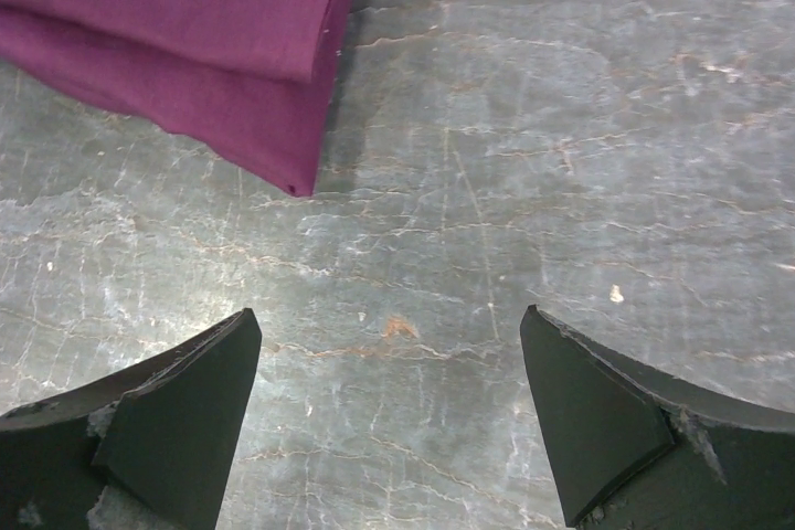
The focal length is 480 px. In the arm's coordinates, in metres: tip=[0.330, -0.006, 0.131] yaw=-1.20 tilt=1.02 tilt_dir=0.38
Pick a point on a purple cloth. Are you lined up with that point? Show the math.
Purple cloth: at (222, 72)
Spot straight below the gripper: (397, 324)
Gap right in the picture: about -0.079 m
Gap up in the picture: about 0.116 m
Picture right, in the arm's axes = (cos(yaw), sin(yaw)) = (cos(-1.20), sin(-1.20)) = (0.362, -0.932)
Picture up, in the arm's axes = (-sin(yaw), cos(yaw)) = (0.932, 0.362)
Move = gap right * picture right + gap up * picture up = -0.079 * (0.362, -0.932) + 0.116 * (0.932, 0.362) = (0.080, 0.116) m
Target = tip + move = (0.330, -0.006) + (0.080, 0.116) = (0.410, 0.110) m
Distance to move = sqrt(0.080^2 + 0.116^2) = 0.141 m
Lined up (within 0.02 m)? 0.141 >= 0.02, so no
